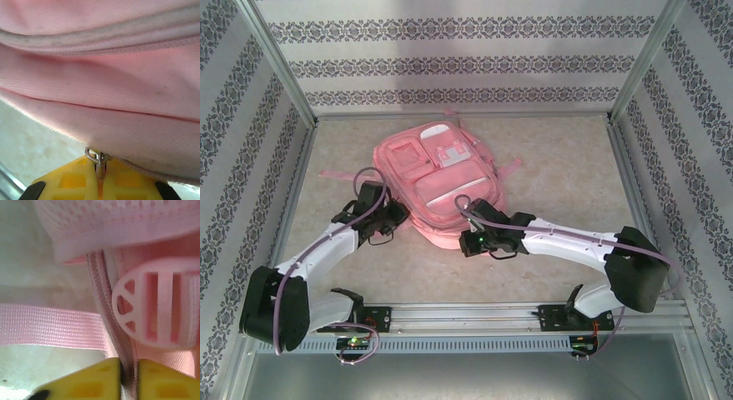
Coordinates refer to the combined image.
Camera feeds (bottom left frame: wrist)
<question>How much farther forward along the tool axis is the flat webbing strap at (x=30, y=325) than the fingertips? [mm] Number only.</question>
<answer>41</answer>
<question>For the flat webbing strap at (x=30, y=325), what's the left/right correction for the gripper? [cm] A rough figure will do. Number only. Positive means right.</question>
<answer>-6</answer>
